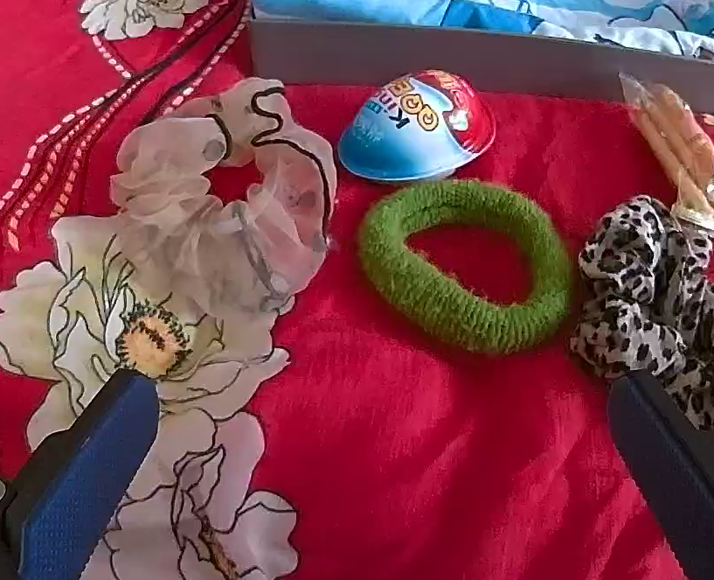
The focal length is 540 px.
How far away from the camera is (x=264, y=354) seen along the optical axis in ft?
0.626

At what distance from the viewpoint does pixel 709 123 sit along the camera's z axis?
0.855ft

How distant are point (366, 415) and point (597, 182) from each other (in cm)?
15.1

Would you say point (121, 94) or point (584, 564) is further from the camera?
point (121, 94)

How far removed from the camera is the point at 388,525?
0.514ft

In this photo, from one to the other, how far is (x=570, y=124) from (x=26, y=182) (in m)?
0.266

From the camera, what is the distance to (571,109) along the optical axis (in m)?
0.259

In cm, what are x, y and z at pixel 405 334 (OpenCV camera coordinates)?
(1.7, 1.6, 19.6)

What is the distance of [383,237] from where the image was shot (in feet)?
0.661

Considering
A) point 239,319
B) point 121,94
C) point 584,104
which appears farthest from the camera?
point 584,104

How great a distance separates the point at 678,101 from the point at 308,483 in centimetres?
23.4

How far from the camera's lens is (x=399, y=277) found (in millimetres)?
193

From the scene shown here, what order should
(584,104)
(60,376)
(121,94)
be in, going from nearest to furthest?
(60,376) → (121,94) → (584,104)

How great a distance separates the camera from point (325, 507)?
159mm

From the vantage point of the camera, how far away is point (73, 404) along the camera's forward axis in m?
0.168

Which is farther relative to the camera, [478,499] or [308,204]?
[308,204]

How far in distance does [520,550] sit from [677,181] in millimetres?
162

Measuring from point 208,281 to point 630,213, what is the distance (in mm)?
164

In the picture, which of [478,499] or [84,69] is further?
[84,69]

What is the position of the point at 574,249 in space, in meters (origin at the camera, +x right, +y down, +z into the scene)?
(0.089, -0.015, 0.208)

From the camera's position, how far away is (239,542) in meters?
0.139

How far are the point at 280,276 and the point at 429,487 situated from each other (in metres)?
0.089

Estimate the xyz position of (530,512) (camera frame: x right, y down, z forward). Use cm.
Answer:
(5.3, 7.2, 15.7)
